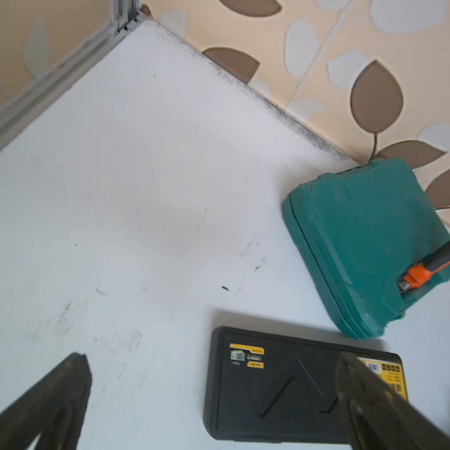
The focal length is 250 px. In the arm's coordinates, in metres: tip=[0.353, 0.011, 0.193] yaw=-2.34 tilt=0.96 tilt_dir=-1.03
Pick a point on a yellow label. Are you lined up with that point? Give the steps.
Yellow label: pixel (252, 349)
Spot straight below the gripper: (149, 356)
Gap right in the image: about 0.098 m
Gap up in the image: about 0.007 m
Image right, in the arm's axes = (cos(yaw), sin(yaw)) = (cos(-2.34), sin(-2.34)) = (-0.696, -0.718)
Image up, in the arm's axes = (-sin(yaw), cos(yaw)) = (0.718, -0.696)
Move = gap right * image right + gap up * image up = 0.098 * (-0.696, -0.718) + 0.007 * (0.718, -0.696) = (-0.063, -0.075) m
Goal = tip + move = (0.353, 0.011) + (-0.063, -0.075) = (0.290, -0.064) m
Distance to move = sqrt((-0.063)^2 + (-0.075)^2) = 0.098 m
Lined up (within 0.02 m)? 0.098 >= 0.02, so no
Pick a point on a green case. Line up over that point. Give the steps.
Green case: pixel (362, 221)
Spot straight below the gripper: (149, 356)
Gap right in the image: about 0.246 m
Gap up in the image: about 0.148 m
Image right, in the arm's axes = (cos(yaw), sin(yaw)) = (cos(-2.34), sin(-2.34)) = (-0.696, -0.718)
Image up, in the arm's axes = (-sin(yaw), cos(yaw)) = (0.718, -0.696)
Move = gap right * image right + gap up * image up = 0.246 * (-0.696, -0.718) + 0.148 * (0.718, -0.696) = (-0.065, -0.280) m
Goal = tip + move = (0.353, 0.011) + (-0.065, -0.280) = (0.288, -0.269) m
Distance to move = sqrt((-0.065)^2 + (-0.280)^2) = 0.287 m
Lined up before moving (within 0.02 m)? 0.287 >= 0.02, so no
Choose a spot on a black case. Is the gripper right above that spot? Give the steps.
Black case: pixel (274, 402)
Spot straight below the gripper: (149, 356)
Gap right in the image: about 0.120 m
Gap up in the image: about -0.037 m
Image right, in the arm's axes = (cos(yaw), sin(yaw)) = (cos(-2.34), sin(-2.34)) = (-0.696, -0.718)
Image up, in the arm's axes = (-sin(yaw), cos(yaw)) = (0.718, -0.696)
Move = gap right * image right + gap up * image up = 0.120 * (-0.696, -0.718) + (-0.037) * (0.718, -0.696) = (-0.110, -0.060) m
Goal = tip + move = (0.353, 0.011) + (-0.110, -0.060) = (0.243, -0.049) m
Distance to move = sqrt((-0.110)^2 + (-0.060)^2) = 0.125 m
Lined up (within 0.02 m)? 0.125 >= 0.02, so no
